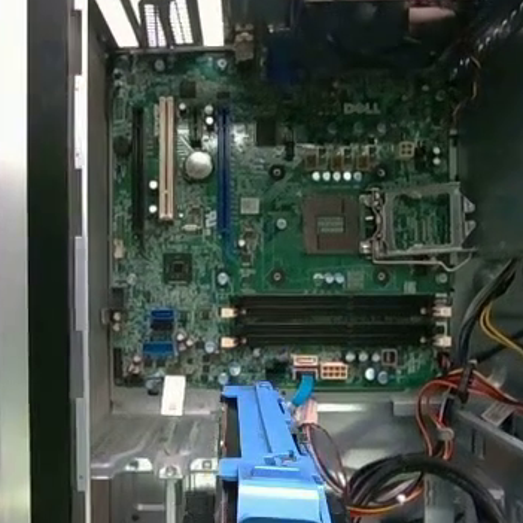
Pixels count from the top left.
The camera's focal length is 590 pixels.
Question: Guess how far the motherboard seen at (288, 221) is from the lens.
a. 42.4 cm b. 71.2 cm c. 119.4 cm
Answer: a

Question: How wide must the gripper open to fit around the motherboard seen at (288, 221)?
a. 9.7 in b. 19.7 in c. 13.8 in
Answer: a

